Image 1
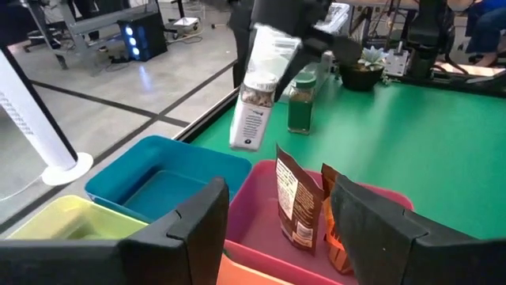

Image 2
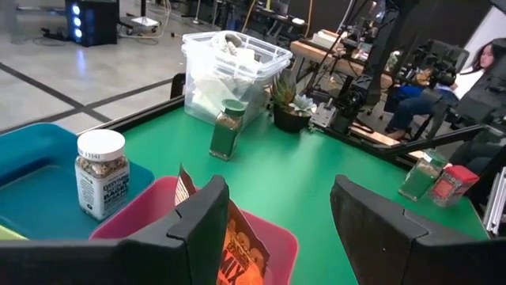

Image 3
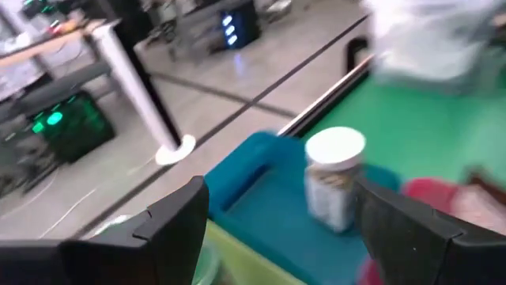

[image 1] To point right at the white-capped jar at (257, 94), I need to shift one centimetre to the left and one centimetre up.
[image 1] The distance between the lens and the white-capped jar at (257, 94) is thirty-two centimetres.
